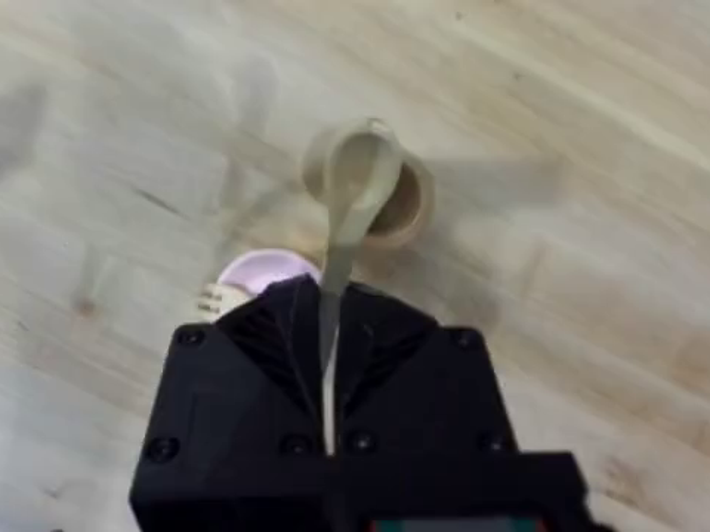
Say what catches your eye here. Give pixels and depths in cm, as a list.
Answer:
- brown container [401,210]: 28.0 cm

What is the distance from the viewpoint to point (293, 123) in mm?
351

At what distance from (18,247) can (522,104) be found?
1.135 ft

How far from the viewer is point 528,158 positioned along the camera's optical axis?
1.205ft

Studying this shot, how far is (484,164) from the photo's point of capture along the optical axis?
0.365 meters

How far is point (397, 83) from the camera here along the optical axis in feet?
1.164

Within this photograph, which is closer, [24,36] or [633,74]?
[24,36]

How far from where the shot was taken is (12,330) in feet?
1.143

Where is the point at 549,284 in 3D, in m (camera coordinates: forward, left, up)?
(0.376, -0.131, -0.012)

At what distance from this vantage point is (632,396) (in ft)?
1.272

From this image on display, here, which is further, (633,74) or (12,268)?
(633,74)

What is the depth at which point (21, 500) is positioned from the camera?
359 mm

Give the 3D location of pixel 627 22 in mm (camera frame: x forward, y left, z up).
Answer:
(365, -179, 161)

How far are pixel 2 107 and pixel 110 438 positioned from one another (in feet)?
0.754

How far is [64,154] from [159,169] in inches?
2.43

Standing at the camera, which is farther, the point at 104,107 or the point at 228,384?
the point at 104,107

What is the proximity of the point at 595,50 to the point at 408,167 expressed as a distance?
18.3 cm

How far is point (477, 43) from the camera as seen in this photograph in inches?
14.05
